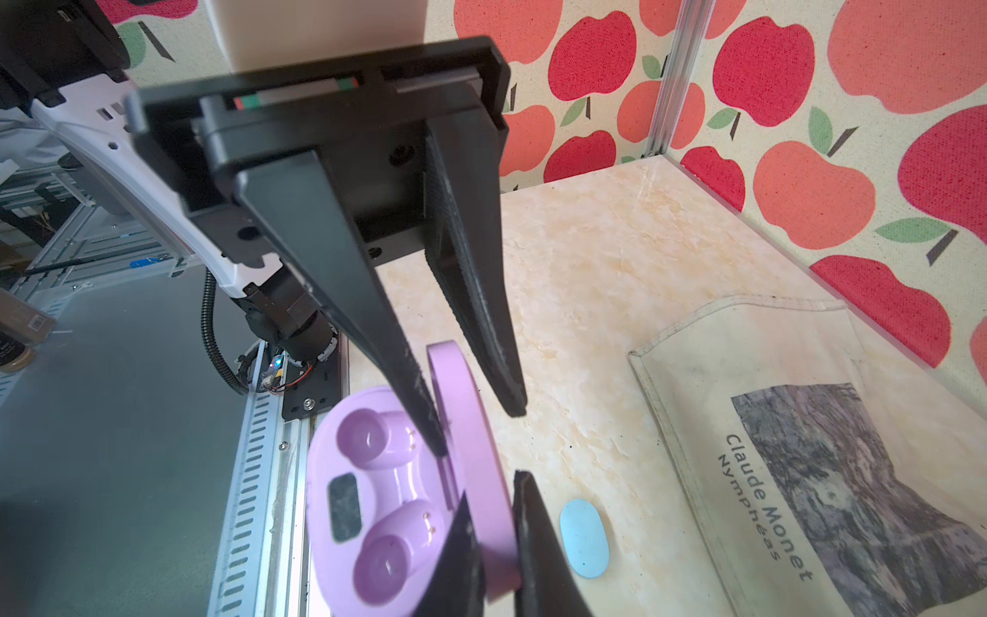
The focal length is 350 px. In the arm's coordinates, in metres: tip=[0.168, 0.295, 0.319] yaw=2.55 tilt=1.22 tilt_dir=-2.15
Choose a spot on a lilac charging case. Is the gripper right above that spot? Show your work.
Lilac charging case: at (385, 493)
Spot straight below the gripper: (498, 494)
Offset right in the picture ~ -0.036 m
Offset up in the picture ~ 0.003 m
Picture right, in the arm's axes = (cos(yaw), sin(yaw)) = (cos(2.55), sin(2.55)) = (-0.830, 0.558)
Picture up, in the arm's axes = (-sin(yaw), cos(yaw)) = (-0.558, -0.830)
Move = offset right * picture right + offset up * picture up = -0.036 * (-0.830, 0.558) + 0.003 * (-0.558, -0.830) = (0.028, -0.023) m
New position = tip + move = (0.168, 0.295) + (0.028, -0.023) = (0.196, 0.272) m
Length of the move = sqrt(0.028**2 + (-0.023)**2) = 0.036 m
Lined up (within 0.02 m)? 0.036 >= 0.02, so no
